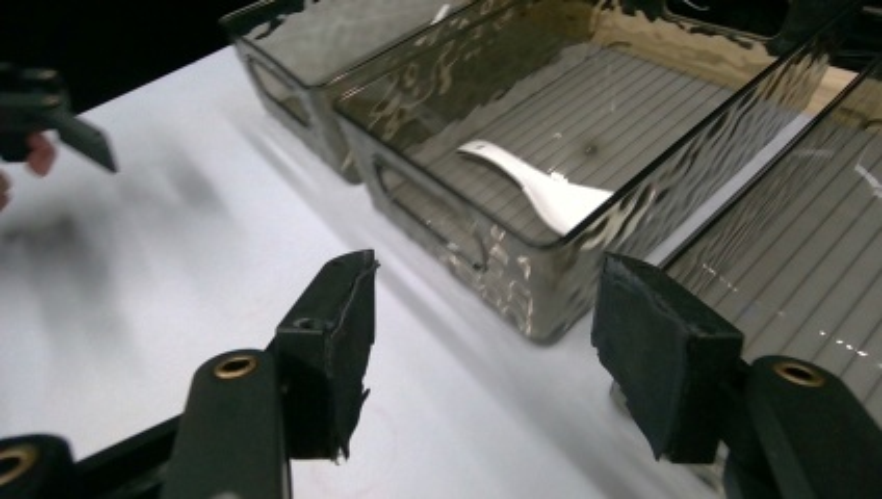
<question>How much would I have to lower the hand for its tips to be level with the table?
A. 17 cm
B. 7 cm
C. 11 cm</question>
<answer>C. 11 cm</answer>
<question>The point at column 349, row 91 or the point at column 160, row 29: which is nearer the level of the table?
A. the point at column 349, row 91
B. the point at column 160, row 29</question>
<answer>B. the point at column 160, row 29</answer>
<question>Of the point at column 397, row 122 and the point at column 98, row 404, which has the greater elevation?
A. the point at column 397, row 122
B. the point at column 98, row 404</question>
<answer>A. the point at column 397, row 122</answer>
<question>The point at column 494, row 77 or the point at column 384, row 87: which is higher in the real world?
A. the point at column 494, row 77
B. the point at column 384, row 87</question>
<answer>B. the point at column 384, row 87</answer>
